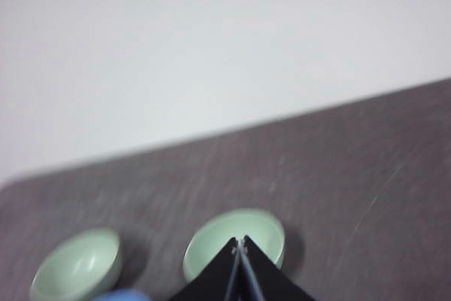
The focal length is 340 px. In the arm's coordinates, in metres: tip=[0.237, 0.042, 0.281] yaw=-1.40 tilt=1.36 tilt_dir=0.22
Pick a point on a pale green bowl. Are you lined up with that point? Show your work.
Pale green bowl: pixel (257, 223)
Going straight down, the gripper lands: below the image
Gap right in the image: about -0.025 m
Gap up in the image: about 0.249 m
Image right, in the arm's axes = (cos(yaw), sin(yaw)) = (cos(-1.40), sin(-1.40)) = (0.170, -0.985)
Image up, in the arm's axes = (-sin(yaw), cos(yaw)) = (0.985, 0.170)
Move = gap right * image right + gap up * image up = -0.025 * (0.170, -0.985) + 0.249 * (0.985, 0.170) = (0.241, 0.067) m
Goal = tip + move = (0.237, 0.042) + (0.241, 0.067) = (0.478, 0.109) m
Length of the move = sqrt(0.241^2 + 0.067^2) = 0.250 m
Lined up (within 0.02 m)? 0.250 >= 0.02, so no
